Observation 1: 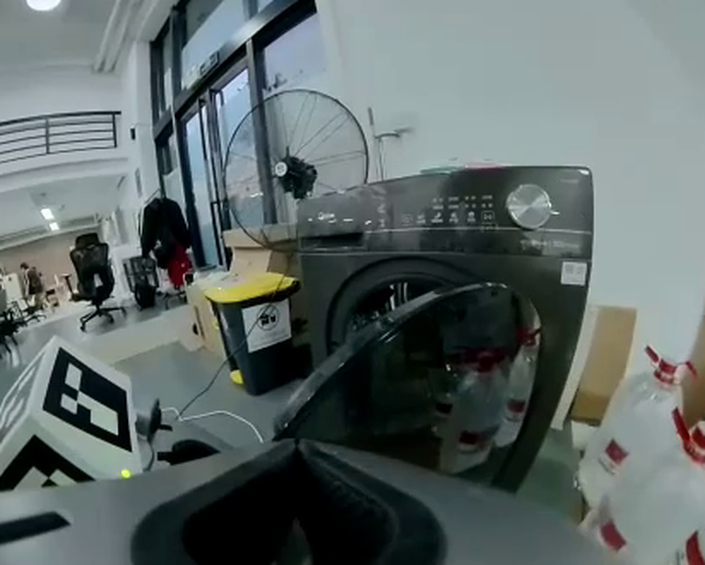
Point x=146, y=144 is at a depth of 3.1 m.
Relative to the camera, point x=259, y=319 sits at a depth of 1.1 m.
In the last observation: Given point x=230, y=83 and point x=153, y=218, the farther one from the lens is point x=153, y=218.
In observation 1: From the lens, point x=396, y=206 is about 0.5 m away.
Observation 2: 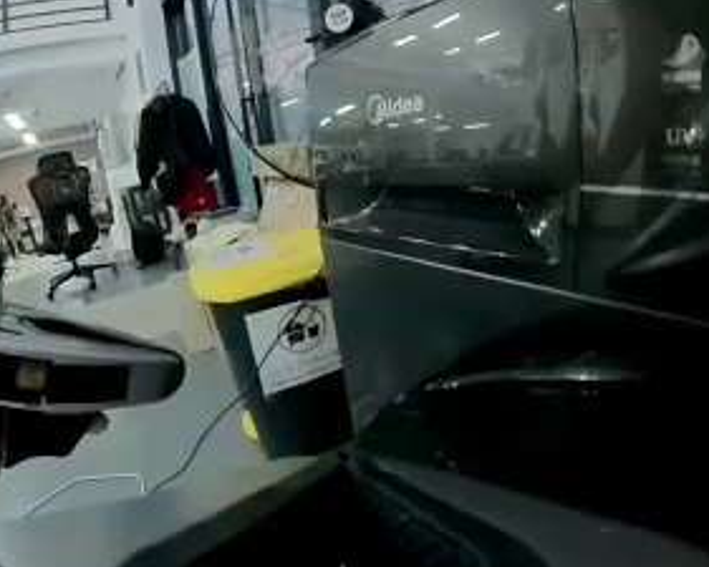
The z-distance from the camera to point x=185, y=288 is 2.5 m.
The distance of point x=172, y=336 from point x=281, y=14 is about 1.9 m.
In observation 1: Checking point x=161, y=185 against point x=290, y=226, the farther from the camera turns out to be point x=161, y=185.
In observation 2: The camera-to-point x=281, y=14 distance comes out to 1.9 m.
